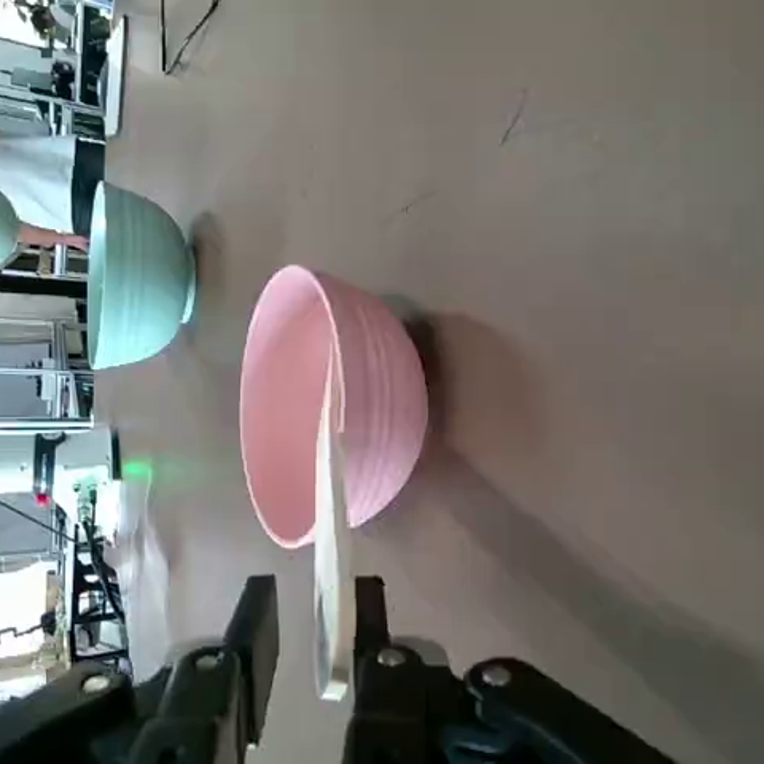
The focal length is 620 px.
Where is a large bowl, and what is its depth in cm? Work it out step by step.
Location: (142, 279)
Opposite edges: (141, 198), (141, 358)
Apparent size = 358 - 198 = 160 px
Actual size ≈ 16.2 cm
Depth = focal length × actual size / apparent size = 620 × 16.2 / 160 = 62.8 cm
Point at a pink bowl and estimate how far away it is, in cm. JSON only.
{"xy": [307, 311], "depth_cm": 29.5}
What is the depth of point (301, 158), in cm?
40.6
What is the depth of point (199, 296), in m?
0.66
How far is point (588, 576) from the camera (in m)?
0.19
